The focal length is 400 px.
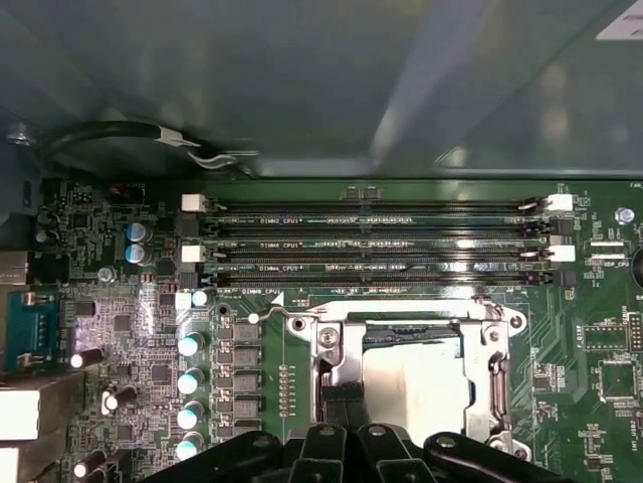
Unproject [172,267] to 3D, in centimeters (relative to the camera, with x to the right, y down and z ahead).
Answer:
(-6.3, 0.9, 17.1)

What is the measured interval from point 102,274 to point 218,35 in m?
0.126

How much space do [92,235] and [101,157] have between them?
1.94 inches

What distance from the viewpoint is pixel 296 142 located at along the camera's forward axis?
0.140 m

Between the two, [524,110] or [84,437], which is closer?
[524,110]

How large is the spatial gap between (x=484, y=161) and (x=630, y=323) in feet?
0.330

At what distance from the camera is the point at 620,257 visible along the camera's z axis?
17.7 centimetres

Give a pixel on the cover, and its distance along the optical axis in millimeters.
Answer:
(494, 377), 165 millimeters

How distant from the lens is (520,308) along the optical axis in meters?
0.174

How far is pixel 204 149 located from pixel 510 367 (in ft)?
0.509

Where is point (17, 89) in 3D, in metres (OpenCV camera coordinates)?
(-0.074, -0.038, 0.096)

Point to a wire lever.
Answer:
[254, 318]

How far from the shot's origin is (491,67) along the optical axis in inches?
3.43

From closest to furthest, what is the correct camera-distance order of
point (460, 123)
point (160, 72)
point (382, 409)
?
1. point (160, 72)
2. point (460, 123)
3. point (382, 409)

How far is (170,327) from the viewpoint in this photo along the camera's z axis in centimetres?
16.9

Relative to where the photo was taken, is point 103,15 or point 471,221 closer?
point 103,15

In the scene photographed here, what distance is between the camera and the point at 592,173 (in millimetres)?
173

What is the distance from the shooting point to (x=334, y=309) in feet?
0.555

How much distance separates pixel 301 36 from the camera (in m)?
0.078
